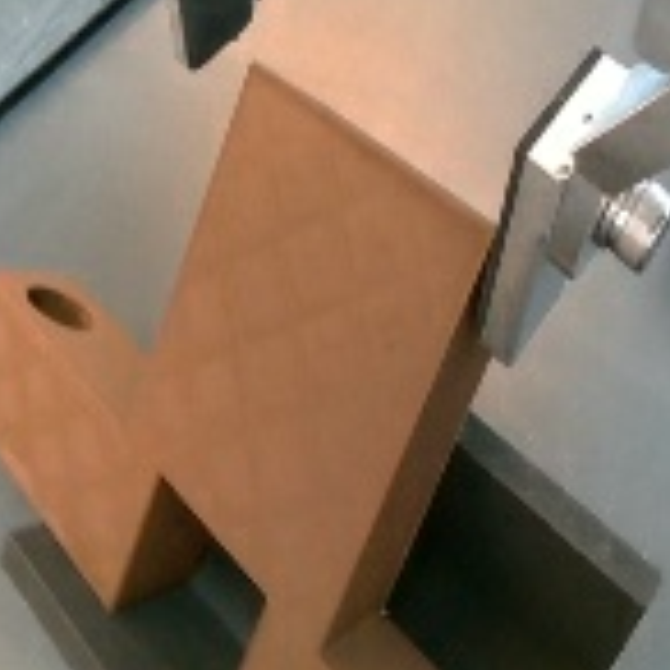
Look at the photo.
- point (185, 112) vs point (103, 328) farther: point (185, 112)
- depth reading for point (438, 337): 5.0 in
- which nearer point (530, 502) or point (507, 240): point (507, 240)
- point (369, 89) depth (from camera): 11.0 in
